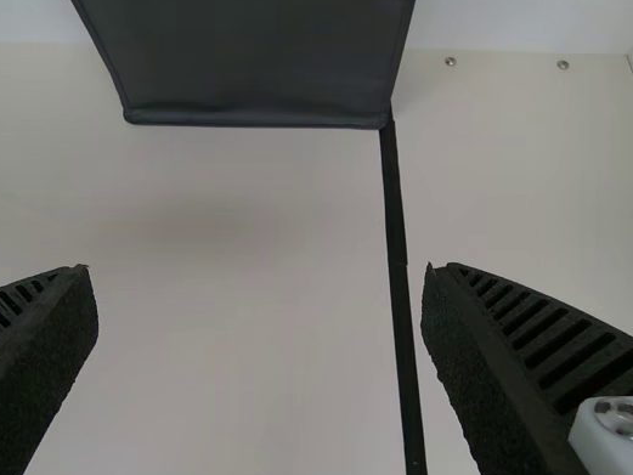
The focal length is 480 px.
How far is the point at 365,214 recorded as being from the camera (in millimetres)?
499

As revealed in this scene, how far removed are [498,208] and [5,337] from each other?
496 mm

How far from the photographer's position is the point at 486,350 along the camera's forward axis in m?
0.084

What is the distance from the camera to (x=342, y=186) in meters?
0.512

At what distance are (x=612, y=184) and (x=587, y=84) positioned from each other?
5.59 inches

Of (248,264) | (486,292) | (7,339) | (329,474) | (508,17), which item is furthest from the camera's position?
(508,17)

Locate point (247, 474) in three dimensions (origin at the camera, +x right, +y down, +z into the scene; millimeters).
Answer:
(-57, 196, 386)

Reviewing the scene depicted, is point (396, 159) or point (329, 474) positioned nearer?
point (329, 474)

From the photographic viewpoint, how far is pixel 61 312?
94 millimetres

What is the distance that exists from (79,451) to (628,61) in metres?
0.745

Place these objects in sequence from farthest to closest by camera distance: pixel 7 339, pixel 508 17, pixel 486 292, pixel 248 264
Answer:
pixel 508 17 → pixel 248 264 → pixel 486 292 → pixel 7 339

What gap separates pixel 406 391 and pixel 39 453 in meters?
0.318

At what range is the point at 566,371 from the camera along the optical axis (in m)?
0.079

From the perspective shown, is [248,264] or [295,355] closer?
[295,355]

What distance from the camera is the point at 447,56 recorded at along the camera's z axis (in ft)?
1.976

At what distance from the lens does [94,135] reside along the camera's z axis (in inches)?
20.70

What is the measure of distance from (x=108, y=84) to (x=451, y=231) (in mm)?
429

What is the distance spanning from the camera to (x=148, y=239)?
474mm

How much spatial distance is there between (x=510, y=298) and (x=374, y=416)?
0.346 metres

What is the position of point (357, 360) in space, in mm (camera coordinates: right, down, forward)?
(37, 111, 432)

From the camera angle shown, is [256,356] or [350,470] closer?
[350,470]

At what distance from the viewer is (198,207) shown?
493 mm

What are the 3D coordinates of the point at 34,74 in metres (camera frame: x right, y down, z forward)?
(-0.341, -0.197, 0.560)
